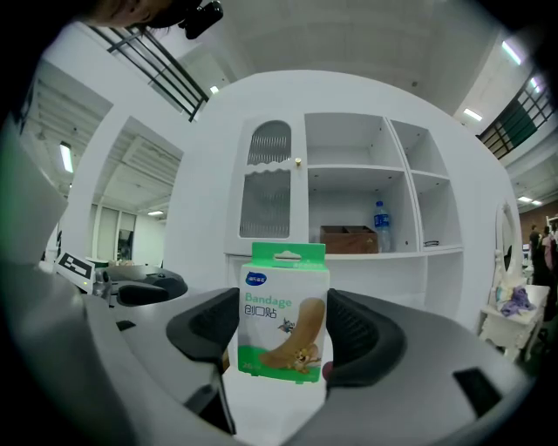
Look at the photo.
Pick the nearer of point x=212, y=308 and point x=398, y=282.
point x=212, y=308

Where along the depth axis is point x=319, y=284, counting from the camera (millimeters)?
82

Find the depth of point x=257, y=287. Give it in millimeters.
85

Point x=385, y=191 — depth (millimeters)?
523

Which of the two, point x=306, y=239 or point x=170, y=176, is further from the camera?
point x=170, y=176

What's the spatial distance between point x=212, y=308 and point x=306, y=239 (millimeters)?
365

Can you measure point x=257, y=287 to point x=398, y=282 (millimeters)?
834

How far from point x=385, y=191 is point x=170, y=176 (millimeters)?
3150

